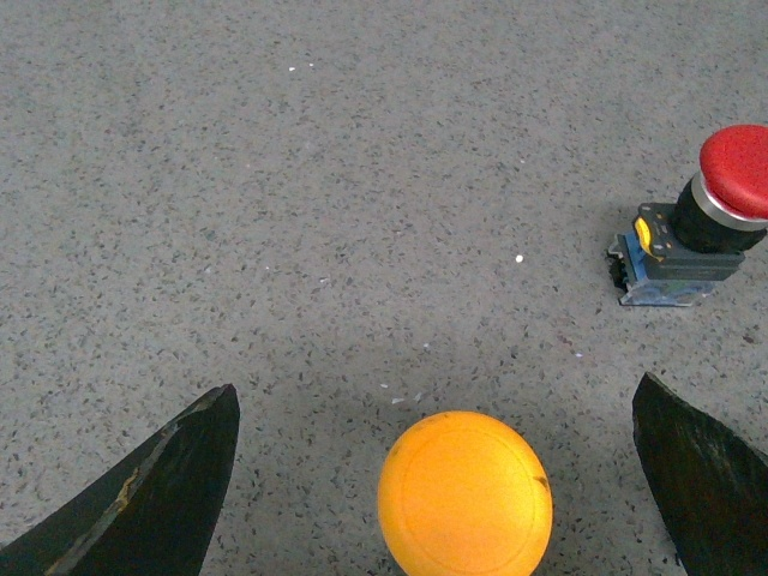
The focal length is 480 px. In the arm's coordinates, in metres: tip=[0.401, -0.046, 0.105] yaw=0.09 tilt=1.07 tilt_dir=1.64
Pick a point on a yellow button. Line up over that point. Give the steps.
Yellow button: pixel (467, 492)
Spot straight below the gripper: (421, 407)
Gap right in the image ~ 0.008 m
Gap up in the image ~ -0.018 m
Image right, in the arm's axes = (cos(yaw), sin(yaw)) = (cos(0.09), sin(0.09)) = (0.996, 0.090)
Image up, in the arm's axes = (-sin(yaw), cos(yaw)) = (-0.090, 0.996)
Move = gap right * image right + gap up * image up = 0.008 * (0.996, 0.090) + (-0.018) * (-0.090, 0.996) = (0.010, -0.017) m
Goal = tip + move = (0.401, -0.046) + (0.010, -0.017) = (0.411, -0.063) m
Distance to move = sqrt(0.010**2 + (-0.017)**2) = 0.01972 m
Lined up to begin with (within 0.02 m)? 0.01972 < 0.02, so yes
